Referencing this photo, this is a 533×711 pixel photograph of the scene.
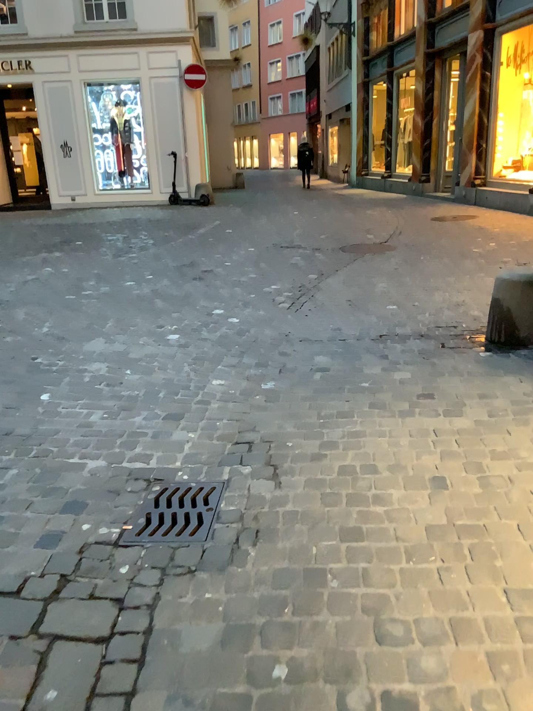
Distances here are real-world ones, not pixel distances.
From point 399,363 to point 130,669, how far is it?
2.33 metres

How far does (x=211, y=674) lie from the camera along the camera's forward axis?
150 cm

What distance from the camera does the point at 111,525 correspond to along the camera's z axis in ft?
7.03

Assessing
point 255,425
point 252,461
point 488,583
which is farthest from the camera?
point 255,425

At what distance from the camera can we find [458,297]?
15.6ft

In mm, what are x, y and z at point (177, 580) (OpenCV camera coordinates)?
(-274, 727, 1838)

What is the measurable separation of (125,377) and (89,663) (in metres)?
2.06

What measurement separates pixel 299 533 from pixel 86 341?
2.65 m

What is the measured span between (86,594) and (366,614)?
0.85 metres

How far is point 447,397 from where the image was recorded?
115 inches

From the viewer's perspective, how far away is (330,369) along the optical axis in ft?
11.3

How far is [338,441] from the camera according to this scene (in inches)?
102

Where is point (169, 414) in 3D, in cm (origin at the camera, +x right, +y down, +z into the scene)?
(-49, 34, 300)

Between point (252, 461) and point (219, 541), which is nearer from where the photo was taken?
point (219, 541)

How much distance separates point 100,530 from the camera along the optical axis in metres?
2.11

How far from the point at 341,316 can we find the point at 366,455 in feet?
7.04

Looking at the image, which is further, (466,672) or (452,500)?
(452,500)

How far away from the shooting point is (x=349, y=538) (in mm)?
1946

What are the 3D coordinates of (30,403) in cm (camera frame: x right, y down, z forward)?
(-126, 30, 316)

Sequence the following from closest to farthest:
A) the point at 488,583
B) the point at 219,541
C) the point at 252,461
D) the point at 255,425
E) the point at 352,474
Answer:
the point at 488,583, the point at 219,541, the point at 352,474, the point at 252,461, the point at 255,425

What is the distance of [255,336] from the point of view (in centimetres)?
416

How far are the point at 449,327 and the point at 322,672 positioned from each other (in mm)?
2918

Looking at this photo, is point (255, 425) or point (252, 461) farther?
point (255, 425)
